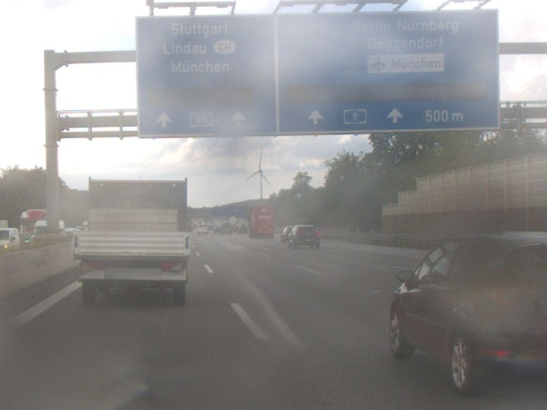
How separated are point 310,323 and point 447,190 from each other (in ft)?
215

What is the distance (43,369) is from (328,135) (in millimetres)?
36619

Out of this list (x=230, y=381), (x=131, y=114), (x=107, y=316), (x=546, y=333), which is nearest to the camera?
(x=546, y=333)

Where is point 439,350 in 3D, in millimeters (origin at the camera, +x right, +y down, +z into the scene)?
(1640, 1381, 9769)

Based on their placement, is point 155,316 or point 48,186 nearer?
point 155,316

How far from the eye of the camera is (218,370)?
10.2m

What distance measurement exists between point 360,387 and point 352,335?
15.8ft

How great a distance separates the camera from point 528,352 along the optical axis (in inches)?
285

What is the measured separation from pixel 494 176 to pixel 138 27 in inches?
1248

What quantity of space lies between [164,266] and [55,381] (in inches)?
254

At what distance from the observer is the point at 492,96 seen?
46723 millimetres

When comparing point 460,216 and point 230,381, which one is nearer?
point 230,381

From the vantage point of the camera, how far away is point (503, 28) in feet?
153

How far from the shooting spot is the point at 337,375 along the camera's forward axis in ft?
33.3

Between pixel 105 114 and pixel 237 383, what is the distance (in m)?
36.7

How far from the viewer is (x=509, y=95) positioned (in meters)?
46.6

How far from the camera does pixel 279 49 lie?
45734mm

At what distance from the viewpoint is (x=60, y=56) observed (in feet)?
152

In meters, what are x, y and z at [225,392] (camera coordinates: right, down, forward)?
(-0.45, 1.66, 8.91)

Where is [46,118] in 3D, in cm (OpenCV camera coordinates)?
(-1104, -402, 4617)

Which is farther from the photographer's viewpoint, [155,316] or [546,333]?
[155,316]

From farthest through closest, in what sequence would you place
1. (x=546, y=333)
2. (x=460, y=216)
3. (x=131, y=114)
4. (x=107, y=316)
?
(x=460, y=216)
(x=131, y=114)
(x=107, y=316)
(x=546, y=333)

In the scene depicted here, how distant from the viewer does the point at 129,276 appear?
51.3 ft
